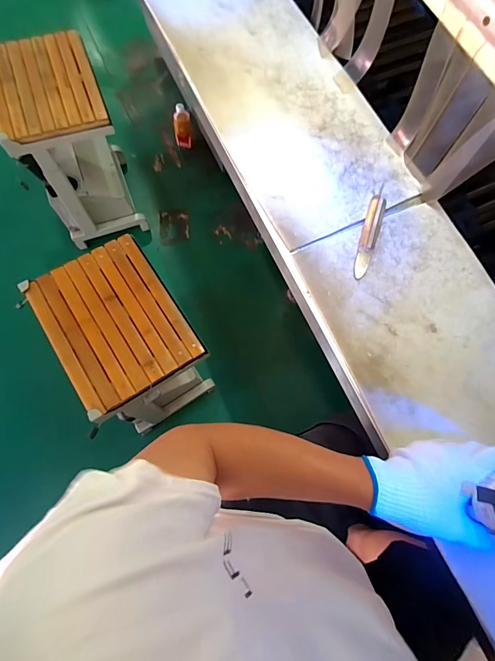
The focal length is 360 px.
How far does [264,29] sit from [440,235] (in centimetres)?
59.0

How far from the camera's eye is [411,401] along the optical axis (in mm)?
537

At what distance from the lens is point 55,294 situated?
0.855m

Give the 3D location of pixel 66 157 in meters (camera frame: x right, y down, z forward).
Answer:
(-0.671, -0.641, 1.340)

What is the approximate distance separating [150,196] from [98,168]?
0.865 ft

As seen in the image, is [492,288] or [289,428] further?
[289,428]

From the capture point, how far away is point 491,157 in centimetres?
52.6

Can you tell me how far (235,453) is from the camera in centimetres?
41.7

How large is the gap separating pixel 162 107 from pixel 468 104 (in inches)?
62.14

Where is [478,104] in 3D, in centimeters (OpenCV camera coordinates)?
(33.7, -33.0, 52.1)

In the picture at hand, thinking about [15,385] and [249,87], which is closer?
[249,87]

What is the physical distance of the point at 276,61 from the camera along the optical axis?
752mm

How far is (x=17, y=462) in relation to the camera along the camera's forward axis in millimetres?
1854

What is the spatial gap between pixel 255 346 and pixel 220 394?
21.1cm

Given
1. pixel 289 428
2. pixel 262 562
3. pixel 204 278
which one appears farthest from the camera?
pixel 204 278

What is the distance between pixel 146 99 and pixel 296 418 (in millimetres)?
1660

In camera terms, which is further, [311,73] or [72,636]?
[311,73]

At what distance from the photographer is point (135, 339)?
825 mm

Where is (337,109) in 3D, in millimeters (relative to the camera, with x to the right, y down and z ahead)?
(180, -441, 716)

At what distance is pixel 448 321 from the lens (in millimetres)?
577

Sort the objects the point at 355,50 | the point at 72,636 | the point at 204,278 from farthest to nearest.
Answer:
1. the point at 204,278
2. the point at 355,50
3. the point at 72,636

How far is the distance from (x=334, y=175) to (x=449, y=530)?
582 millimetres

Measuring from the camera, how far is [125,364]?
805 mm
